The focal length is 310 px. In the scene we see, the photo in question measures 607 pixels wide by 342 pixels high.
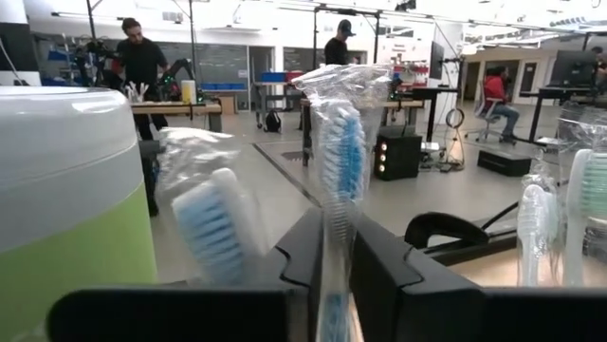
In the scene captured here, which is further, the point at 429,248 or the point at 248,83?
the point at 248,83

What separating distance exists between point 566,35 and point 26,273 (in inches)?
226.43

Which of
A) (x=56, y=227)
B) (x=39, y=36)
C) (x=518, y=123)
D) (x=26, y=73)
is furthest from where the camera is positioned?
(x=518, y=123)

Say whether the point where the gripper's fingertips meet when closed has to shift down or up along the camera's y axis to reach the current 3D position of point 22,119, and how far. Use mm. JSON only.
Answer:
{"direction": "up", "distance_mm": 30}

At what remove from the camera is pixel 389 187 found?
2877 millimetres

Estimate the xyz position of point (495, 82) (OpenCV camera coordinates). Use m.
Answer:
(2.547, -1.227, 4.072)

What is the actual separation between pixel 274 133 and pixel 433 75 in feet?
7.51

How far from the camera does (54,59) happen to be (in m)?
3.61

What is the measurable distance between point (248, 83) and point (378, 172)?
253.1cm

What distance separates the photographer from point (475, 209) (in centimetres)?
242.4

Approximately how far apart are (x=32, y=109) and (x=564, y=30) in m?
5.72

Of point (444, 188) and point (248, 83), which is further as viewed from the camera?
point (248, 83)

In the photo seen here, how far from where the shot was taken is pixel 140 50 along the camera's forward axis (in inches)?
108.13

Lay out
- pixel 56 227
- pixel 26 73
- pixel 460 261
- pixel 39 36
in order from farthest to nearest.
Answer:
1. pixel 39 36
2. pixel 26 73
3. pixel 460 261
4. pixel 56 227

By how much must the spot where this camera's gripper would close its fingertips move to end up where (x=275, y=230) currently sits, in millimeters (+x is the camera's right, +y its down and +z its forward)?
(-212, 363, 1975)

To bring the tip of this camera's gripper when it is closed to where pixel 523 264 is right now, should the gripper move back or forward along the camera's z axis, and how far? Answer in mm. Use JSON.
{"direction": "forward", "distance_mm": 35}

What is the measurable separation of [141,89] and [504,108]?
421.1 cm

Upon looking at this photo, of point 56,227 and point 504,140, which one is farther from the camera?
point 504,140

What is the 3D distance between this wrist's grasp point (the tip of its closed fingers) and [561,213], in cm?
11.0

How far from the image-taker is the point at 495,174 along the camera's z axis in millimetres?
3280

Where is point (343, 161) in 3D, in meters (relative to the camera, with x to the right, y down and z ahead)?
(0.012, -0.004, 0.093)

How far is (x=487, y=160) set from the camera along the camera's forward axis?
11.226 feet

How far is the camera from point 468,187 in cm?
289.7

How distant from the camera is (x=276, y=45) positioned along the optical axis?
14.576ft

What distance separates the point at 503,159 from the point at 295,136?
101.70 inches

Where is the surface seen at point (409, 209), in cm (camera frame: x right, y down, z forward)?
(81.7, 27.9, 241.2)

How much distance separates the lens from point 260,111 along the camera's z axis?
458.7cm
